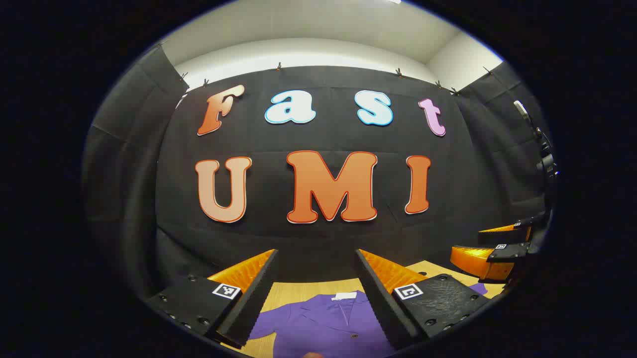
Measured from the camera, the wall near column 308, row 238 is 65 centimeters away.
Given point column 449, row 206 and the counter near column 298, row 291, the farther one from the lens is point column 449, row 206.
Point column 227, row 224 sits 64 centimeters from the camera.
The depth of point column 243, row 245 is 63 centimeters.
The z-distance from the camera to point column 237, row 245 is 63 centimeters.
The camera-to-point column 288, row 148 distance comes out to 67 centimeters.
